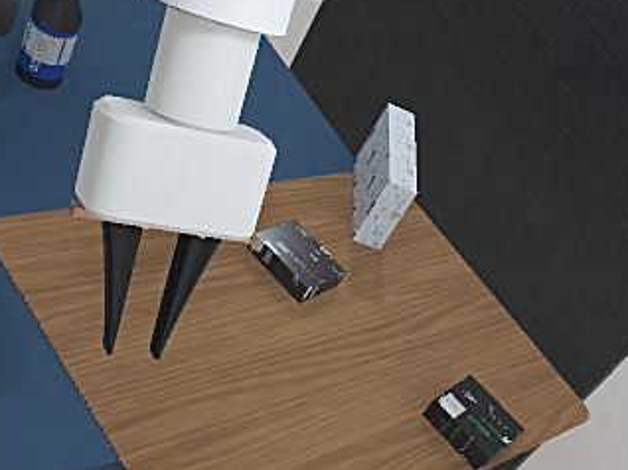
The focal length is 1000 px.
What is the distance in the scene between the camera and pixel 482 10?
1.525 m

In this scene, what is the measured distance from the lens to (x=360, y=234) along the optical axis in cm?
121.3

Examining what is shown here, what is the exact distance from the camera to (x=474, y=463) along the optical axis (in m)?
1.022

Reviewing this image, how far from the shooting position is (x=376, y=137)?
128.8 cm

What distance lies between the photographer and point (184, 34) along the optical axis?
55.2cm

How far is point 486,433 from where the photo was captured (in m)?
1.031

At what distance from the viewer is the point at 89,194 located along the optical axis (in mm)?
564

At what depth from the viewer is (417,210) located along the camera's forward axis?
4.361ft

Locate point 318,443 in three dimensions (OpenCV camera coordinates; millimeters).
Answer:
(5, 202, 962)

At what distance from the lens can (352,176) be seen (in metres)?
1.319
